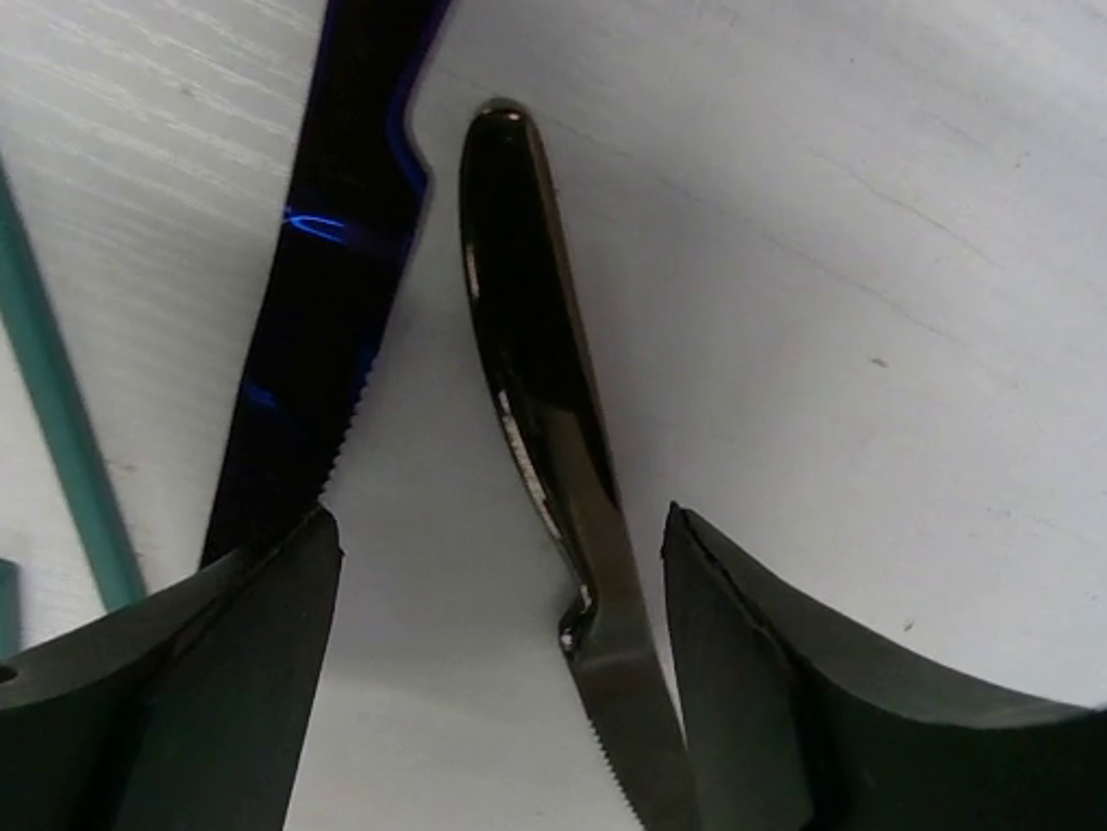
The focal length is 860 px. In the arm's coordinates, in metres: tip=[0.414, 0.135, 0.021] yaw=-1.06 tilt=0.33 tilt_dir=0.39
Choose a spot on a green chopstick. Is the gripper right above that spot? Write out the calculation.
Green chopstick: at (9, 231)
Going straight down, the gripper lands at: (499, 496)
Gap right in the image ≈ -0.071 m
Gap up in the image ≈ 0.051 m
Image right, in the arm's axes = (cos(yaw), sin(yaw)) = (cos(-1.06), sin(-1.06)) = (0.489, -0.872)
Image up, in the arm's axes = (-sin(yaw), cos(yaw)) = (0.872, 0.489)
Move = gap right * image right + gap up * image up = -0.071 * (0.489, -0.872) + 0.051 * (0.872, 0.489) = (0.010, 0.087) m
Goal = tip + move = (0.414, 0.135) + (0.010, 0.087) = (0.424, 0.222) m
Distance to move = sqrt(0.010^2 + 0.087^2) = 0.088 m
Lined up (within 0.02 m)? 0.088 >= 0.02, so no
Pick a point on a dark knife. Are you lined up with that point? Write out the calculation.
Dark knife: at (357, 185)
Going straight down, the gripper lands at: (499, 496)
Gap right in the image ≈ -0.019 m
Gap up in the image ≈ 0.058 m
Image right, in the arm's axes = (cos(yaw), sin(yaw)) = (cos(-1.06), sin(-1.06)) = (0.489, -0.872)
Image up, in the arm's axes = (-sin(yaw), cos(yaw)) = (0.872, 0.489)
Move = gap right * image right + gap up * image up = -0.019 * (0.489, -0.872) + 0.058 * (0.872, 0.489) = (0.041, 0.045) m
Goal = tip + move = (0.414, 0.135) + (0.041, 0.045) = (0.455, 0.180) m
Distance to move = sqrt(0.041^2 + 0.045^2) = 0.061 m
Lined up (within 0.02 m)? 0.061 >= 0.02, so no
